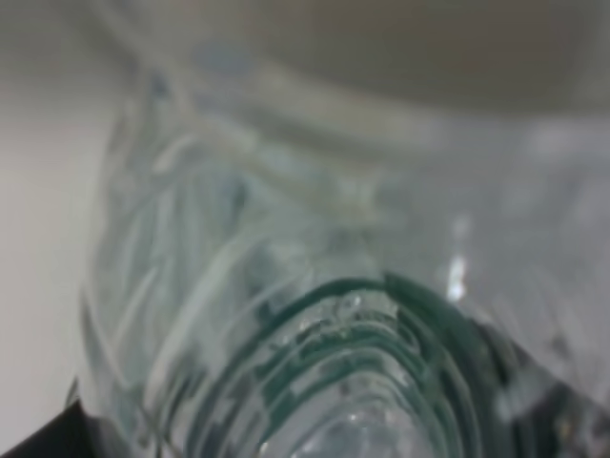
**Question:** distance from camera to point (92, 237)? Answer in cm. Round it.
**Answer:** 24

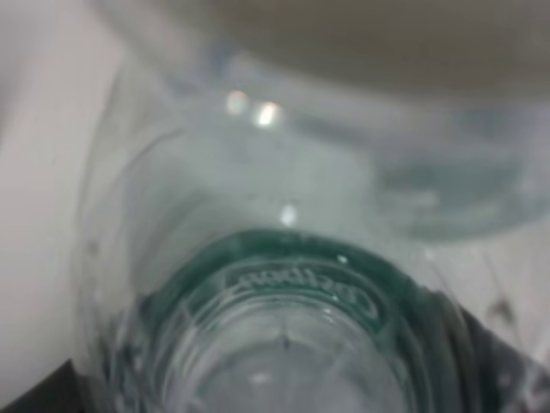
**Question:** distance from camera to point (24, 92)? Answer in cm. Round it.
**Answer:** 31

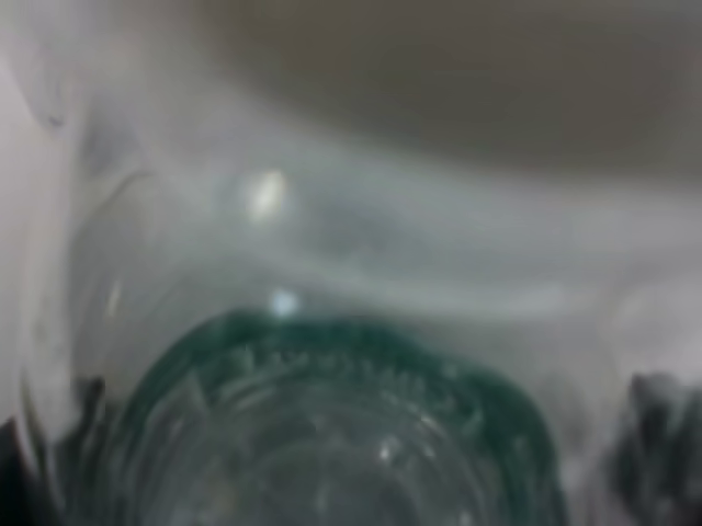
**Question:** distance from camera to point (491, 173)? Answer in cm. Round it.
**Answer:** 28

